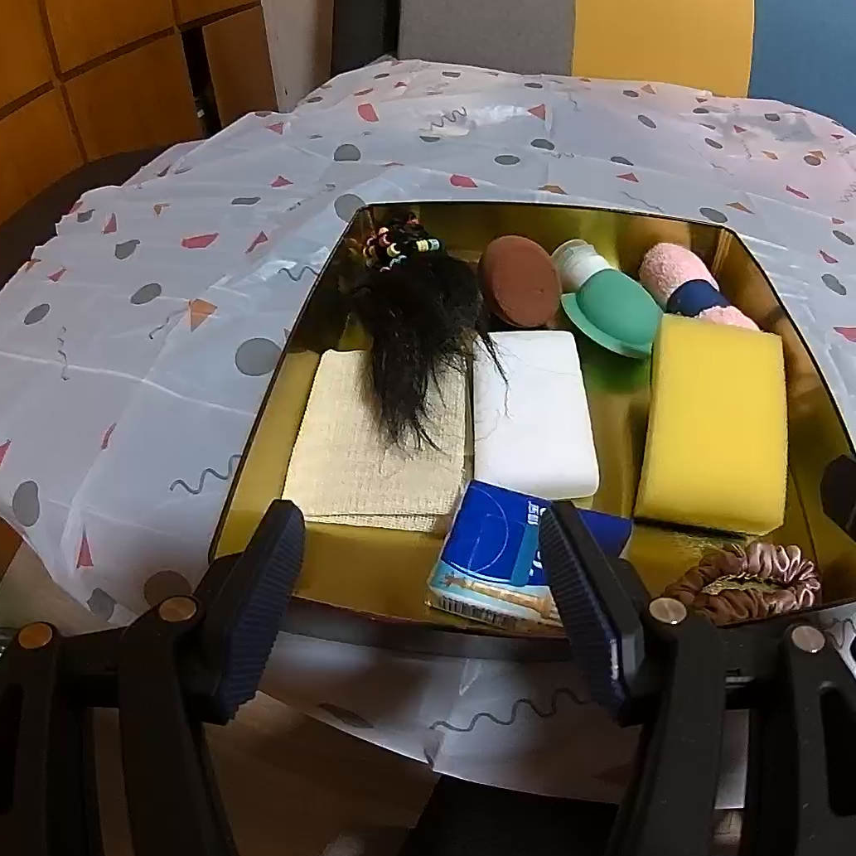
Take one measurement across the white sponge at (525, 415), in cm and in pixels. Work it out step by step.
Actual size ≈ 5.8 cm
Opposite edges: (473, 415), (589, 415)
Apparent size = 589 - 473 = 116 px
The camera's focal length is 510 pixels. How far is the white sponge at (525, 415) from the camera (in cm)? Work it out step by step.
Distance from the camera = focal length × actual size / apparent size = 510 × 5.8 / 116 = 25.5 cm
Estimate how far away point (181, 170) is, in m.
0.556
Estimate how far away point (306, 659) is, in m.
0.192
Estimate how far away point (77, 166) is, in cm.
75.8
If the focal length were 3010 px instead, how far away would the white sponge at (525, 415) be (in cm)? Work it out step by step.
Distance from the camera = focal length × actual size / apparent size = 3010 × 5.8 / 116 = 150.5 cm
